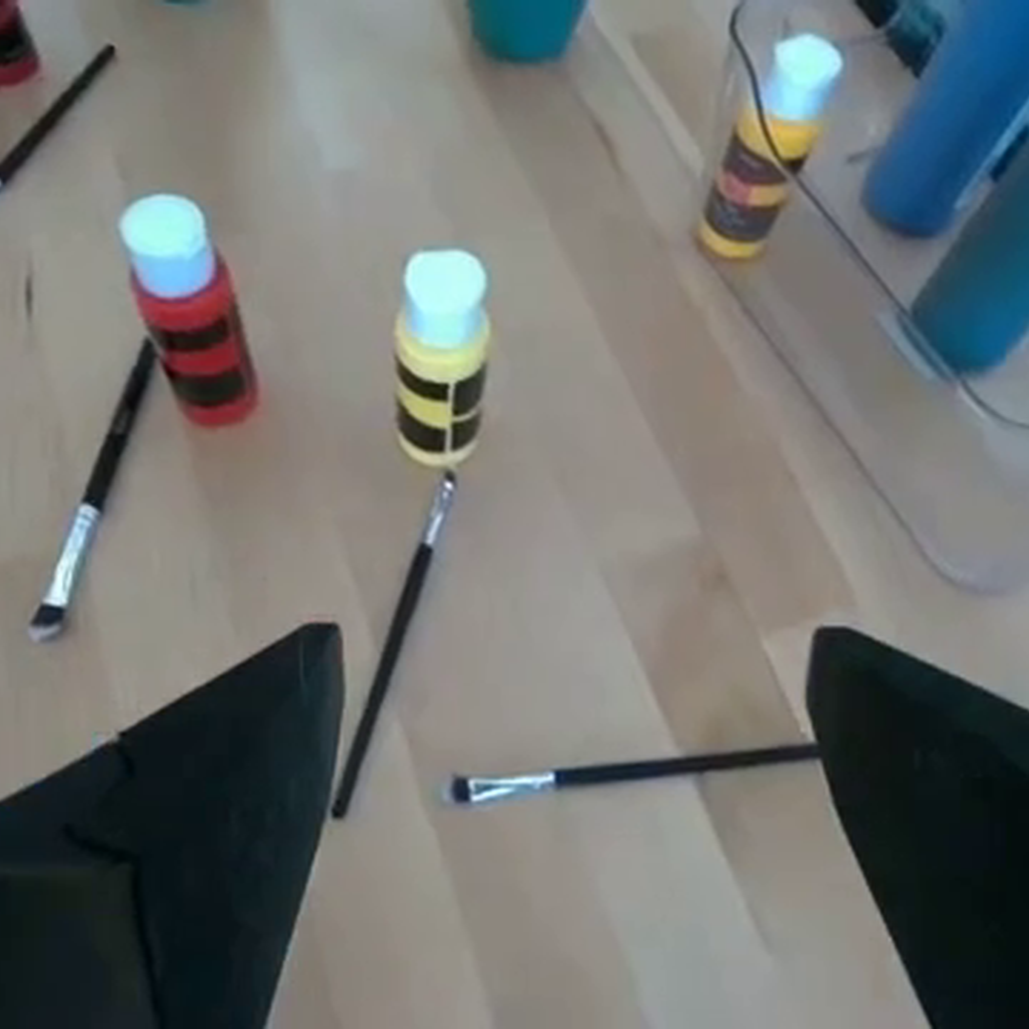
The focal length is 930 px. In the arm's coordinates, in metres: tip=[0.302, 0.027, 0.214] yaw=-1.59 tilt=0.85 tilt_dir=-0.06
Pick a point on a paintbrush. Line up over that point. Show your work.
Paintbrush: pixel (633, 773)
Spot straight below the gripper: (498, 883)
Gap right in the image ≈ 0.047 m
Gap up in the image ≈ 0.037 m
Image right, in the arm's axes = (cos(yaw), sin(yaw)) = (cos(-1.59), sin(-1.59)) = (-0.019, -1.000)
Image up, in the arm's axes = (-sin(yaw), cos(yaw)) = (1.000, -0.019)
Move = gap right * image right + gap up * image up = 0.047 * (-0.019, -1.000) + 0.037 * (1.000, -0.019) = (0.036, -0.048) m
Target = tip + move = (0.302, 0.027) + (0.036, -0.048) = (0.338, -0.021) m
Length of the move = sqrt(0.036^2 + (-0.048)^2) = 0.060 m
Lined up before the move (within 0.02 m)? 0.060 >= 0.02, so no
